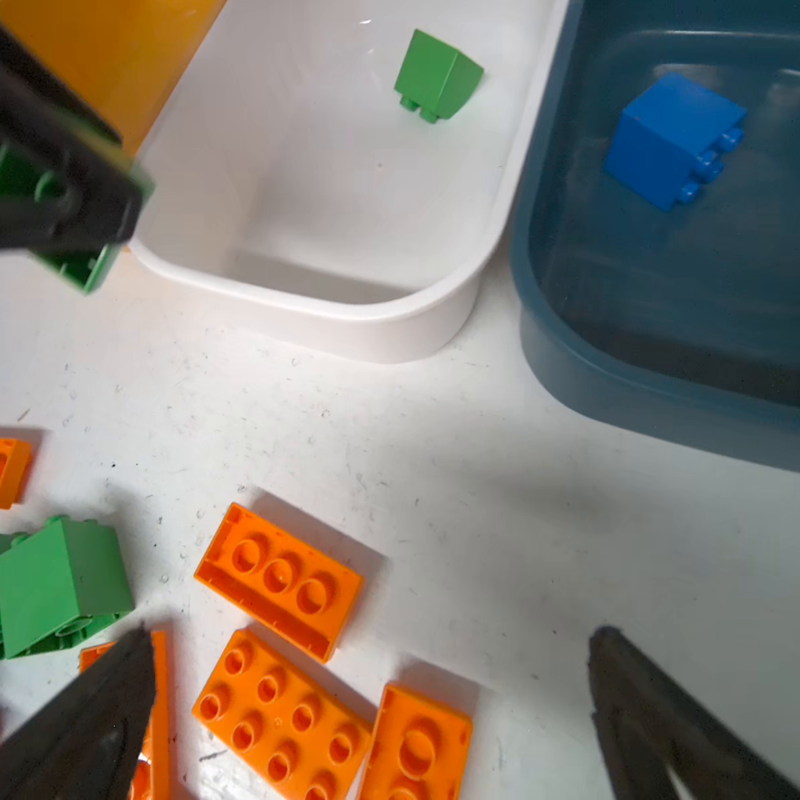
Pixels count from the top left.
> To crop the orange brick near column 301, row 740 out of the photo while keeping the blue lego near column 679, row 126, which edge should you trim from: top or bottom?
Bottom.
> In a horizontally flipped copy of this image, which side of the blue lego near column 679, row 126 would the orange brick near column 301, row 740 be on, left or right?
Right.
